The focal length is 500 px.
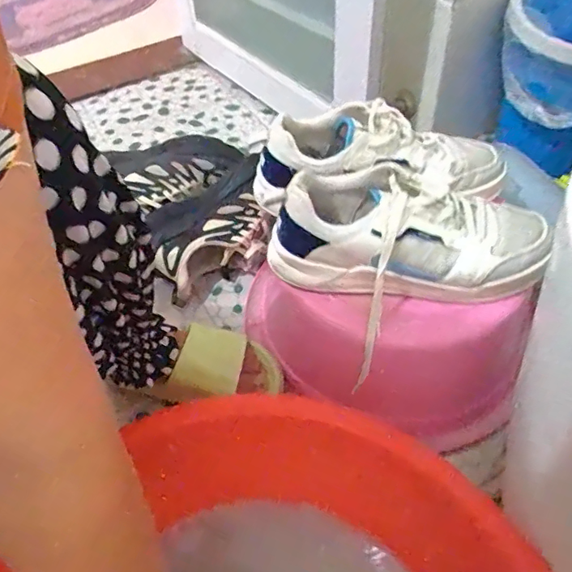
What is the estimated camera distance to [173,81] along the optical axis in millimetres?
1194

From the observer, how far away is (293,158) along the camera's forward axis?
1.789 feet

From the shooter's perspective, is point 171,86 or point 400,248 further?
point 171,86

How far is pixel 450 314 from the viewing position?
1.679 feet

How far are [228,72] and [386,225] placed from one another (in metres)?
0.839

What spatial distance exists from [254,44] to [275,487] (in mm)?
881

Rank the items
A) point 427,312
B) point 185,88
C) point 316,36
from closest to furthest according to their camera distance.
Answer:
point 427,312 < point 316,36 < point 185,88

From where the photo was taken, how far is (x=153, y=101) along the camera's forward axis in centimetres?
114.7

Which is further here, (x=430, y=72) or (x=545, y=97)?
(x=430, y=72)

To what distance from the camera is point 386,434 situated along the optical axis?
1.401 ft

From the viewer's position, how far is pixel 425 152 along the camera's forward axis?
1.841ft

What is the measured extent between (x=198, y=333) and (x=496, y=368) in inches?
14.09

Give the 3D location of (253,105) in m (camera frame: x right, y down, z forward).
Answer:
(-0.074, -0.408, 1.125)

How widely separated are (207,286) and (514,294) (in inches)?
17.26

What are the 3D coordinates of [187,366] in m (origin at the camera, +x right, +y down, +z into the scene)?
(-0.118, 0.097, 0.597)

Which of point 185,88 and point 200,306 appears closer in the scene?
point 200,306

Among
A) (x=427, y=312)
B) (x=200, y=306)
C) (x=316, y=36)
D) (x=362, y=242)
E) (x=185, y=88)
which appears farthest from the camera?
(x=185, y=88)

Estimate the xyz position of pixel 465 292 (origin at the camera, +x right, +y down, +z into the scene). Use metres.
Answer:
(0.181, 0.007, 0.502)

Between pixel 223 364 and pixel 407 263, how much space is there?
25.4 cm

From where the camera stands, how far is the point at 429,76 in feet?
3.088

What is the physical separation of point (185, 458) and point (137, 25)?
1364mm

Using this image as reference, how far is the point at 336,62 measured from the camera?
0.861 m

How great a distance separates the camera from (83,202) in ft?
0.955
